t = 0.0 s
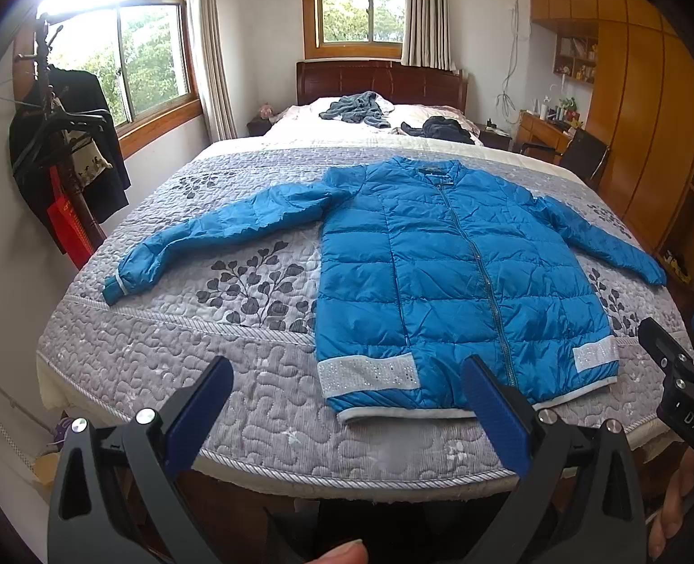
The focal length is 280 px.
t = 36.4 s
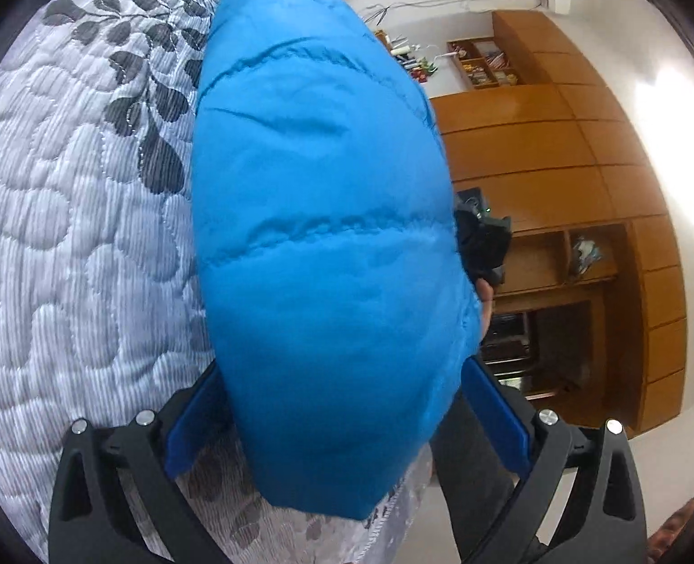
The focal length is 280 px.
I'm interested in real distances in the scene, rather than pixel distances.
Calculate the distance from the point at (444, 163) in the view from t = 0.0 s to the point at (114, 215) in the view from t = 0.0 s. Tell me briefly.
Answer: Roughly 160.2 cm in a straight line.
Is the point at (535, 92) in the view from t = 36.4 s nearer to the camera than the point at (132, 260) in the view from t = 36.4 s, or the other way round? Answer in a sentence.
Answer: The point at (132, 260) in the view from t = 36.4 s is closest.
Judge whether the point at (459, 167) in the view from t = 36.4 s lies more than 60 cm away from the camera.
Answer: yes
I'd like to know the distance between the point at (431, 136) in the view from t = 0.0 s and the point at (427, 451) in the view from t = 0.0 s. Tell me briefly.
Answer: Somewhere around 107.5 cm.
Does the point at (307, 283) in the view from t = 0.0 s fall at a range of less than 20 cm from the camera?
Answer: no
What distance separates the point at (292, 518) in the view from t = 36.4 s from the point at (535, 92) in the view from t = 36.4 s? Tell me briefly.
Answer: Best guess: 235.9 cm.
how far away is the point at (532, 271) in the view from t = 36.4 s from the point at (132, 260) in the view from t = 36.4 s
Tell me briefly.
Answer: About 195.3 cm.
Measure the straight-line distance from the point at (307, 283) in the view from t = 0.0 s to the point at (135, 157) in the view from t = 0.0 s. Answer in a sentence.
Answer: It comes to 169.6 cm.
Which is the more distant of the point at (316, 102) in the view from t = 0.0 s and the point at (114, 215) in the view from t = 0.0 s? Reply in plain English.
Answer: Looks like the point at (316, 102) in the view from t = 0.0 s.
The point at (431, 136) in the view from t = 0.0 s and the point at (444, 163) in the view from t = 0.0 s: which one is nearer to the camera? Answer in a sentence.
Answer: The point at (444, 163) in the view from t = 0.0 s is closer.
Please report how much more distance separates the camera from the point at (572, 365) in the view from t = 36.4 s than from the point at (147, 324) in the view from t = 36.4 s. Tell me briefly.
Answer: 184.5 cm behind.
